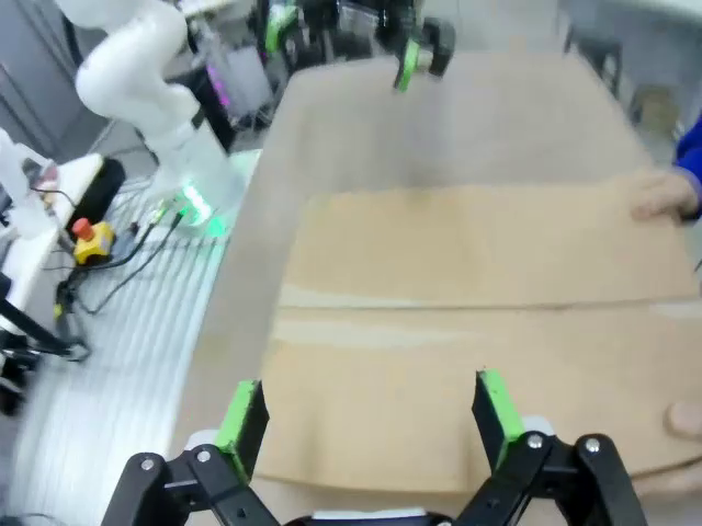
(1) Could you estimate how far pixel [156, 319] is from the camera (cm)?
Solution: 61 cm
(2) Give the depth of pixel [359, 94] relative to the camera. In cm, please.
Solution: 63 cm
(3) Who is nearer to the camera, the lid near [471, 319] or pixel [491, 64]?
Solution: the lid near [471, 319]
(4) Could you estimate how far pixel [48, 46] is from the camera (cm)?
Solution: 235 cm
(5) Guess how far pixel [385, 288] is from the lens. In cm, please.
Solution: 29 cm
